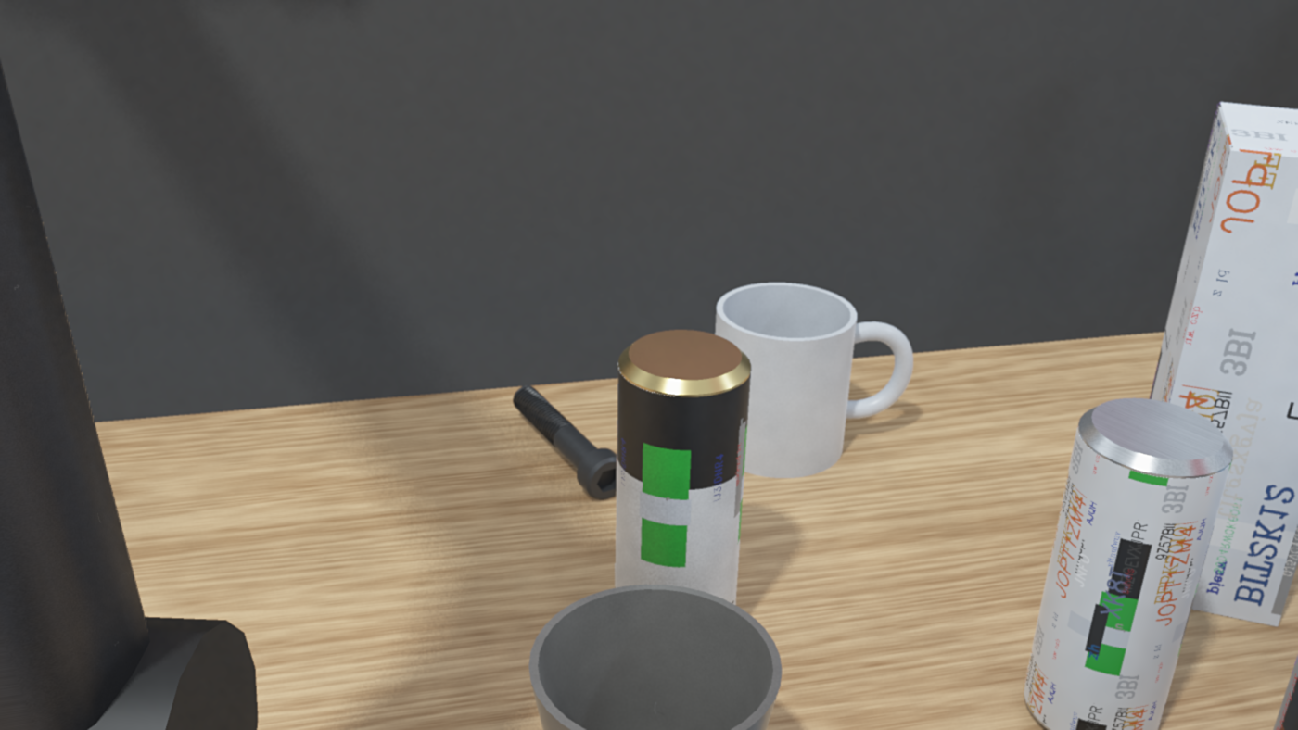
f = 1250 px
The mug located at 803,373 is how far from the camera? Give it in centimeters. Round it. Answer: about 64 cm
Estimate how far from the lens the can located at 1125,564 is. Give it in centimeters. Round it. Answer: about 45 cm
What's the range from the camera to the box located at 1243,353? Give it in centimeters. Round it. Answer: about 51 cm
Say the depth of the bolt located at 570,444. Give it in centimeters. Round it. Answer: about 66 cm
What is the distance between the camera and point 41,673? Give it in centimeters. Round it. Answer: about 28 cm
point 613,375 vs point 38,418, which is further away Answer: point 613,375
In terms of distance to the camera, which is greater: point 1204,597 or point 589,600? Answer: point 1204,597
